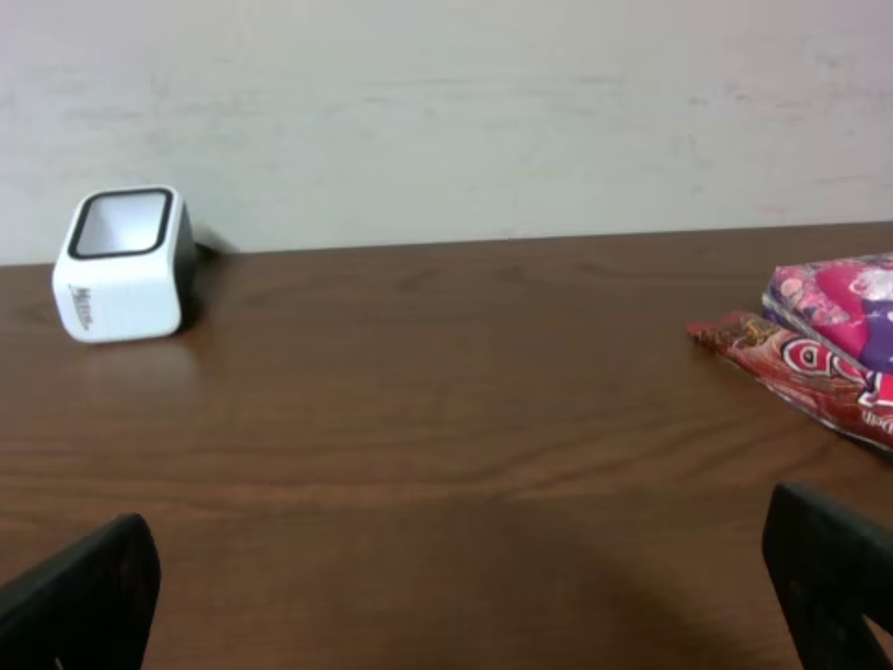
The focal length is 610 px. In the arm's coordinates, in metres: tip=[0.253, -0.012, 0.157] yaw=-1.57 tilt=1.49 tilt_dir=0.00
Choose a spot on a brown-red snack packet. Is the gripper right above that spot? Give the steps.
Brown-red snack packet: pixel (892, 410)
Where the gripper would land: below the image
Gap right in the image ≈ 0.233 m
Gap up in the image ≈ 0.188 m
Image right, in the arm's axes = (cos(yaw), sin(yaw)) = (cos(-1.57), sin(-1.57)) = (0.001, -1.000)
Image up, in the arm's axes = (-sin(yaw), cos(yaw)) = (1.000, 0.001)
Move = gap right × image right + gap up × image up = 0.233 × (0.001, -1.000) + 0.188 × (1.000, 0.001) = (0.188, -0.233) m
Target = tip + move = (0.253, -0.012) + (0.188, -0.233) = (0.441, -0.245) m
Distance to move = √(0.188² + (-0.233)²) = 0.299 m
Lined up (within 0.02 m)? 0.299 ≥ 0.02, so no
